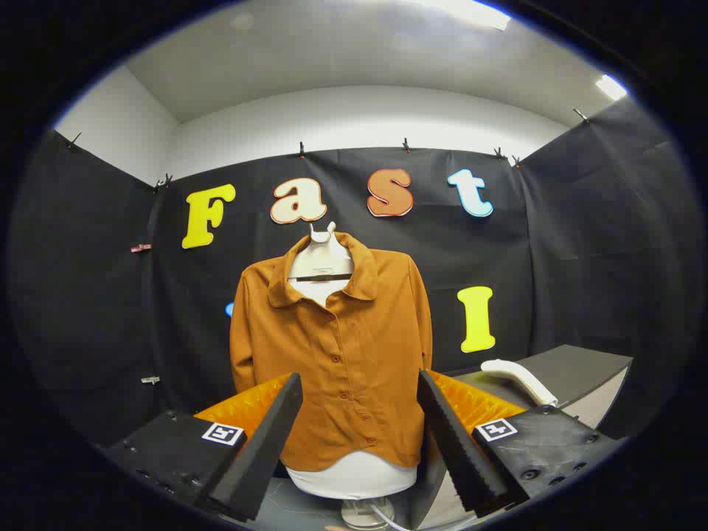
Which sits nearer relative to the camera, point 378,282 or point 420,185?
point 378,282

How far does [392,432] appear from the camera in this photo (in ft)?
1.342

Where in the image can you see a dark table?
[582, 369]

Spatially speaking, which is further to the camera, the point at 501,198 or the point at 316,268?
the point at 501,198

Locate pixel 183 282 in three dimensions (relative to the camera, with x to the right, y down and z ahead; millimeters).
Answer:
(-788, 78, 912)

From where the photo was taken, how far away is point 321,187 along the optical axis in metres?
1.013

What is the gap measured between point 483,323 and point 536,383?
0.617m

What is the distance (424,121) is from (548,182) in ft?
2.721

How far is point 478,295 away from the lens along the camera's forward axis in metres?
0.925

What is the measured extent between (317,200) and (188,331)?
2.938 ft

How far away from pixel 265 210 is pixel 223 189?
0.978 feet

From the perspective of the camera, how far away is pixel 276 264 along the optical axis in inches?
19.81

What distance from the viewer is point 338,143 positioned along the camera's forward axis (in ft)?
3.658

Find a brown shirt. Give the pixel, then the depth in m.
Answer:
[343,346], 0.442 m

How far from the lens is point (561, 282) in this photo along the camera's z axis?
826mm

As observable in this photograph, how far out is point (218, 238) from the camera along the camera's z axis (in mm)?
957

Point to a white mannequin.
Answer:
[354, 476]

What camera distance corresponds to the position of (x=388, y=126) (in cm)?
115.4

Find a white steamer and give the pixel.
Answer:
[520, 380]

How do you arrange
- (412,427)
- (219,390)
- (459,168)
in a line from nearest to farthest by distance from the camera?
1. (412,427)
2. (219,390)
3. (459,168)

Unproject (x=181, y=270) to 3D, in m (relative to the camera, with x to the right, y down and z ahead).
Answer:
(-0.804, 0.016, 0.921)
